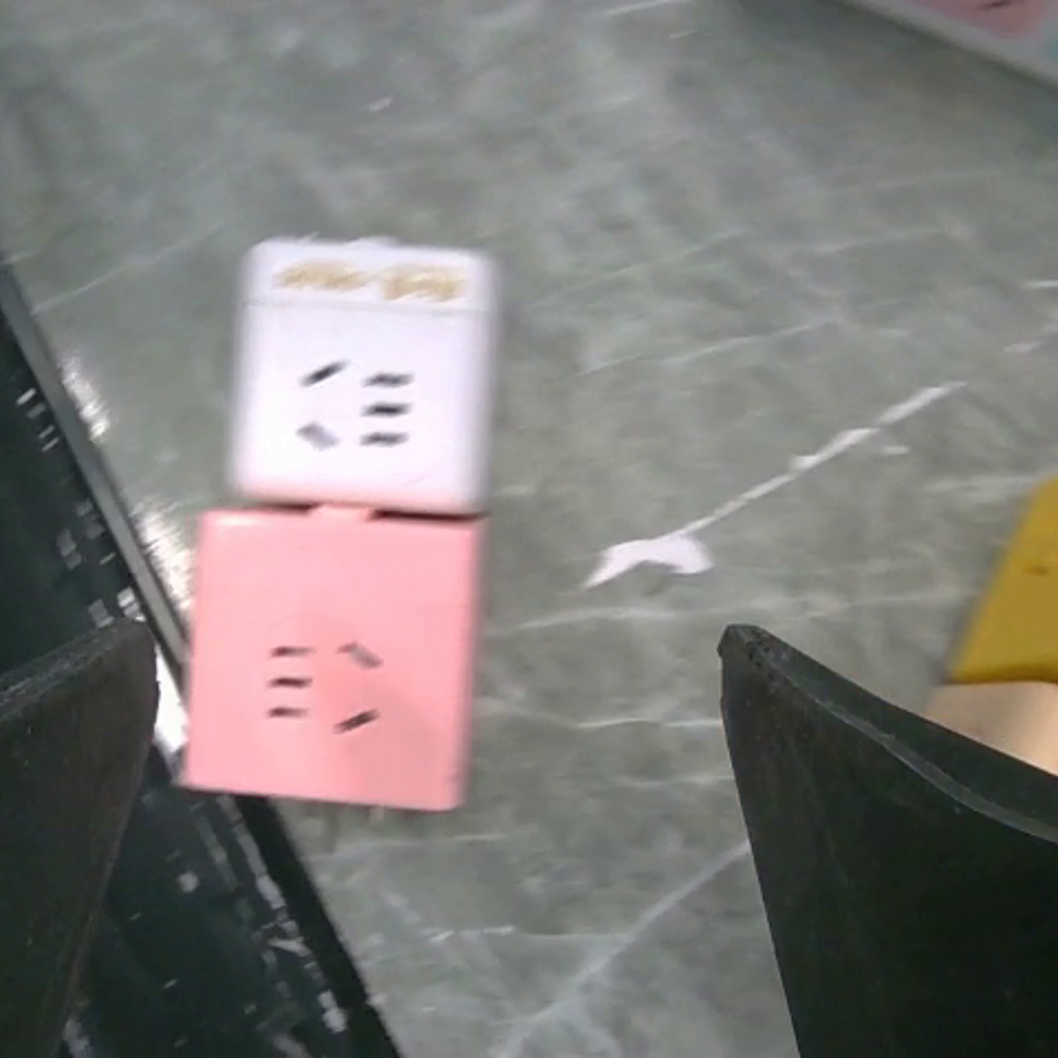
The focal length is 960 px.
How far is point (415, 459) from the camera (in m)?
0.206
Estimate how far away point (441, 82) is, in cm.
27.6
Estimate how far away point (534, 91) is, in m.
0.274
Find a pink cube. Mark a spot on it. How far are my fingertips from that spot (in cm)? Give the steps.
Where the fingertips would meet: pixel (434, 645), depth: about 14.9 cm
Pink cube: pixel (333, 589), depth: about 19.8 cm
Forward = object depth - fingertip depth = 19.8 - 14.9 = 4.9 cm
Right of the fingertips: about -2.3 cm
Down from the fingertips: about -0.5 cm
Straight-line distance = sqrt(forward^2 + right^2 + down^2) = sqrt(4.9^2 + (-2.3)^2 + (-0.5)^2) = 5.4 cm
